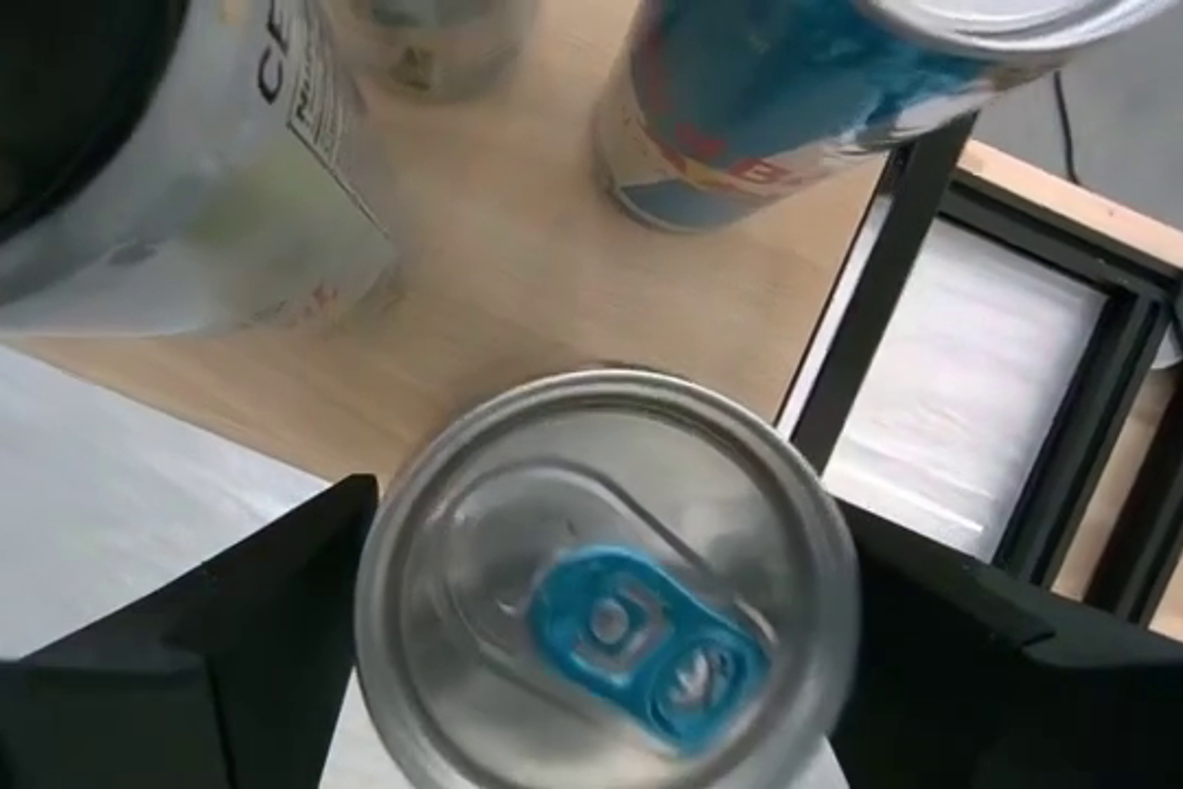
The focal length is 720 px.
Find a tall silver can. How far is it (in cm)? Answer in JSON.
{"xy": [607, 592], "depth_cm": 7.4}
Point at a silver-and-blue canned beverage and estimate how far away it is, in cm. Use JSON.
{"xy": [767, 88], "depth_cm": 9.6}
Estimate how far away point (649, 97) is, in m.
0.132
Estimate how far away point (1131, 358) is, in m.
0.348
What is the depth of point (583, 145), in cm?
20.2
